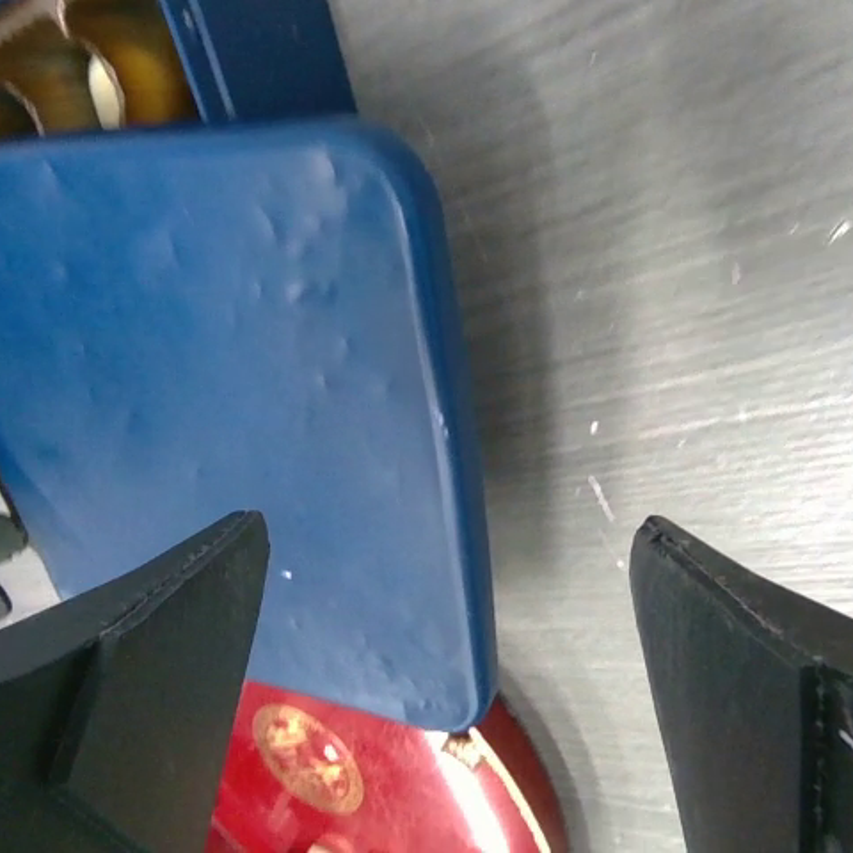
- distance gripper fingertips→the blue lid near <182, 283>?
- About 0.104 meters.
